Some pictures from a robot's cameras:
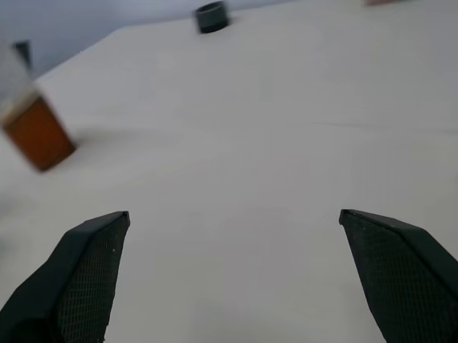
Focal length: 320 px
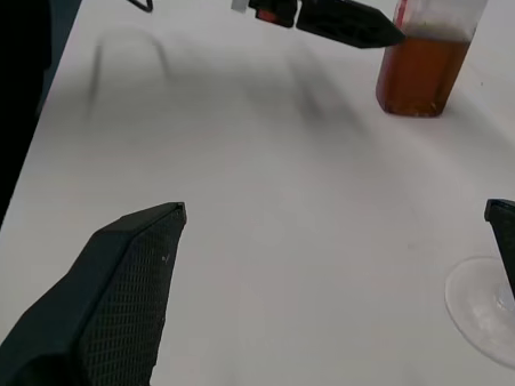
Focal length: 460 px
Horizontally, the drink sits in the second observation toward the right.
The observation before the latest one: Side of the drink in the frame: left.
